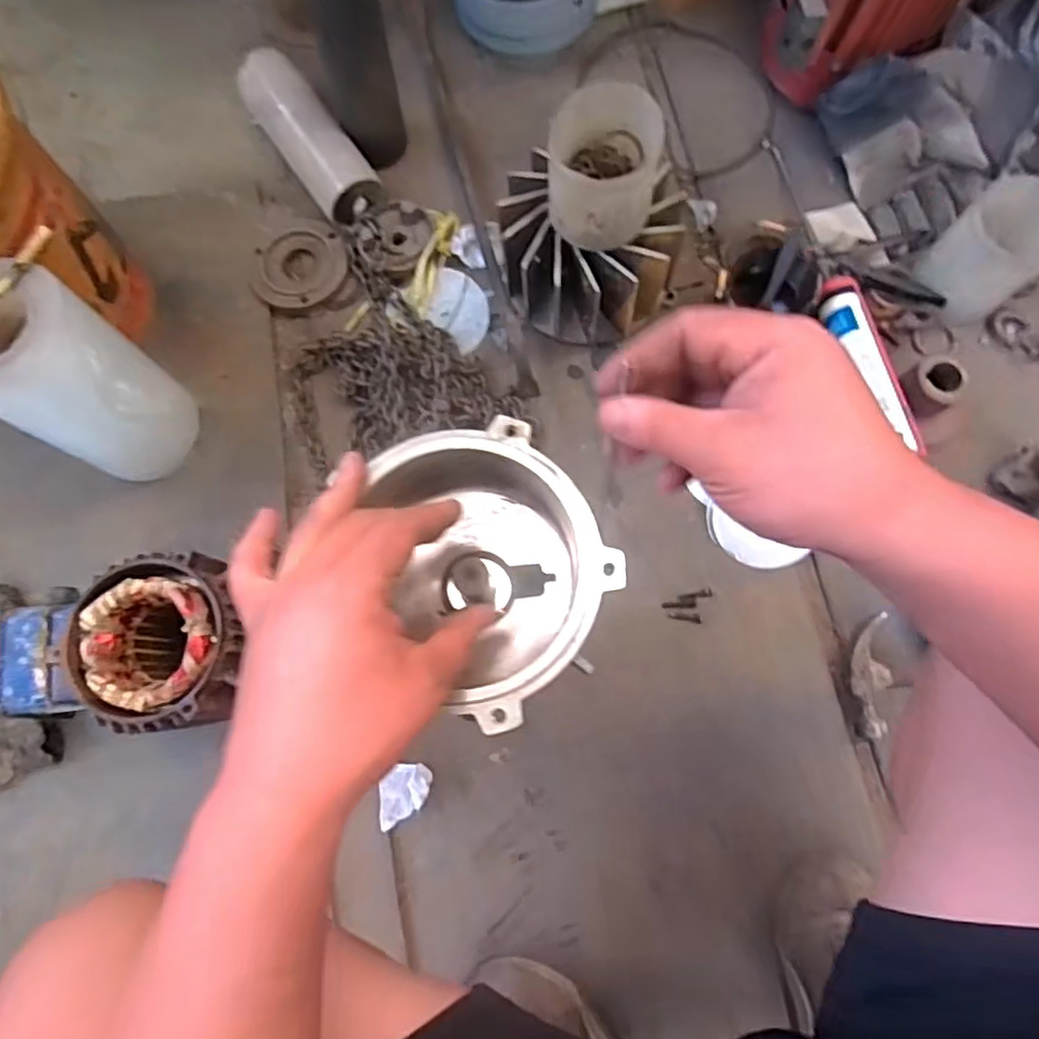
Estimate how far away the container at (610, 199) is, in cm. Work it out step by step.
Endpoints: (606, 80), (606, 250)
Physical span ~ 18.2 cm
Span in the image = 250 - 80 = 170 px
Focal length ~ 670 px
Distance from the camera = focal length * physical span / span in the image = 670 * 18.2 / 170 = 71.7 cm
